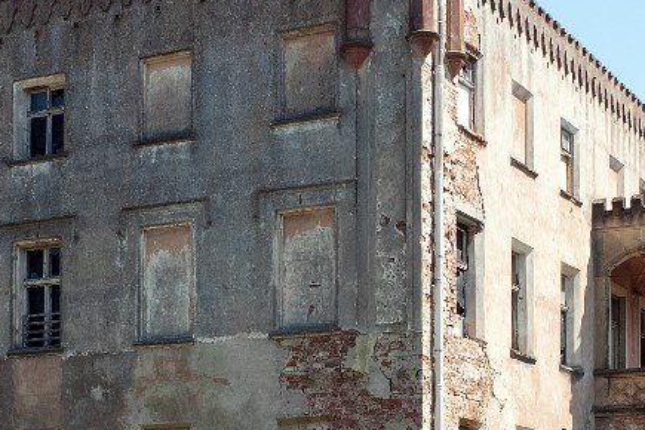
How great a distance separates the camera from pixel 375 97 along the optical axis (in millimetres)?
22531

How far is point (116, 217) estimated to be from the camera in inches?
969

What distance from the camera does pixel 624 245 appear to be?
28726mm

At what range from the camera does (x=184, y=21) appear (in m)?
24.5

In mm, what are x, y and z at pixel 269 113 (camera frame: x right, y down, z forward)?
(-833, -1583, 23487)

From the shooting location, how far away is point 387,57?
2253cm

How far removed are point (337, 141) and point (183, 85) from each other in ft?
10.5

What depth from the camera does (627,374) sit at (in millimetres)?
27633

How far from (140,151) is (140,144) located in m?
0.13

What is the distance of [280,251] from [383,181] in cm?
204

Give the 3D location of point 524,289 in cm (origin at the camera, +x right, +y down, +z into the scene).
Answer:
(344, 128, 2579)

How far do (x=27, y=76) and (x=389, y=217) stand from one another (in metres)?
7.52

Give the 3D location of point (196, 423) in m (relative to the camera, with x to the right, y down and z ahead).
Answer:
(-1.96, 3.23, 23.28)

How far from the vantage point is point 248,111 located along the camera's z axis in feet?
77.6

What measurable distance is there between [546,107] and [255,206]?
6769mm

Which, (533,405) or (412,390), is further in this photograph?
(533,405)

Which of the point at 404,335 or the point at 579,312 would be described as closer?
the point at 404,335

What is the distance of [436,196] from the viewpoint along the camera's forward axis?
2220cm

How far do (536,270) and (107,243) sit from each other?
24.2ft

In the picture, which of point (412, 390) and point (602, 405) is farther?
point (602, 405)

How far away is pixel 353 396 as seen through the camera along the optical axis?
2201 centimetres
